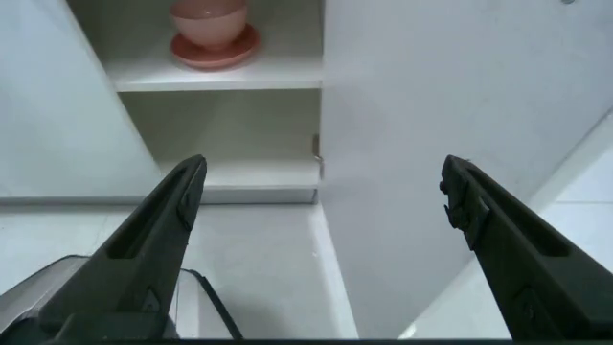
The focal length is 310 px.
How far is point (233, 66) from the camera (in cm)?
54.0
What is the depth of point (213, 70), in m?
0.54
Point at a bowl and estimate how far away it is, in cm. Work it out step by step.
Pixel: (209, 19)
Endpoints: (176, 25), (244, 25)
Apparent size = 244 - 176 = 68 px
Real size ≈ 11.8 cm
Distance = focal length × real size / apparent size = 310 × 11.8 / 68 = 53.8 cm
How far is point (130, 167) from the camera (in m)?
0.70
